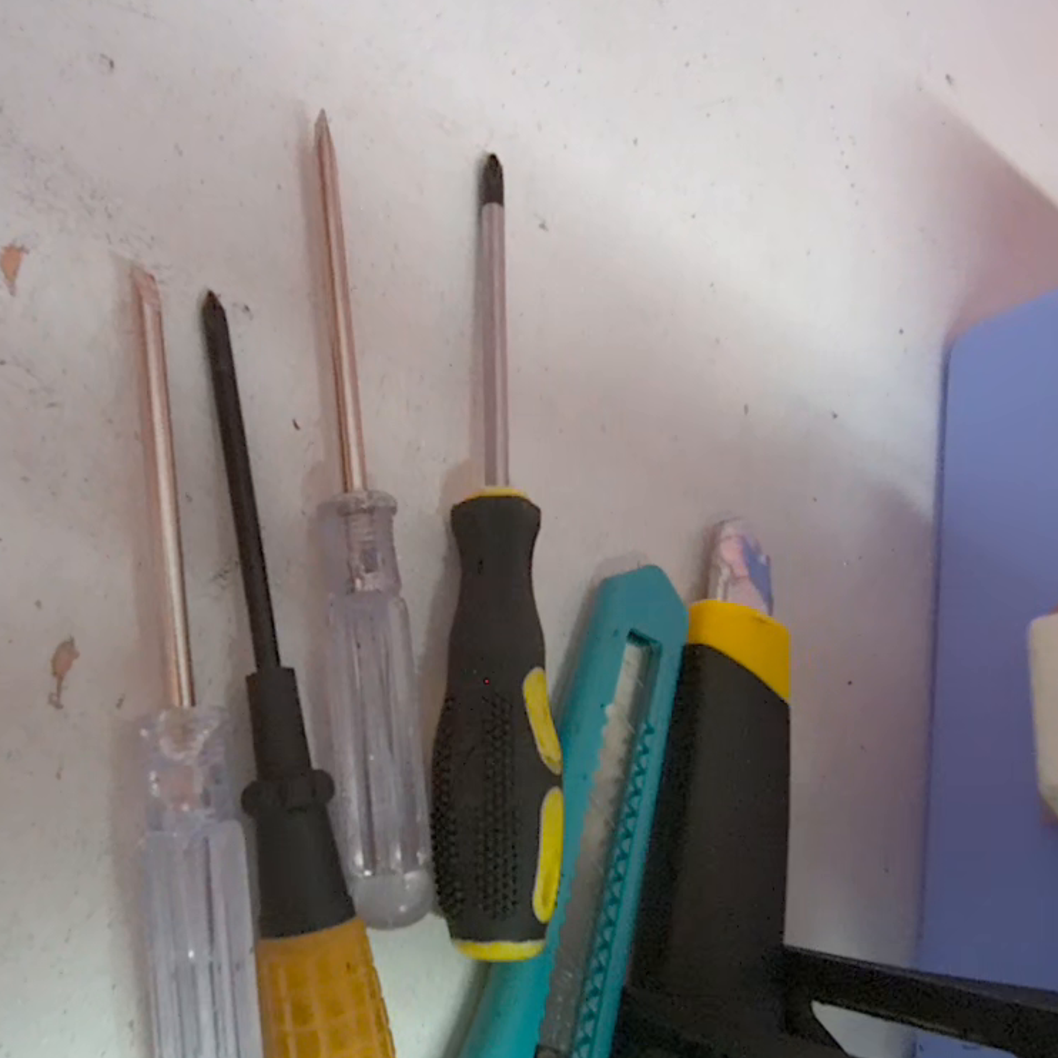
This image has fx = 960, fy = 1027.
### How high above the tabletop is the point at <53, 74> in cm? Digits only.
0.0

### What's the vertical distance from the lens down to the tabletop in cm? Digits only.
16.9

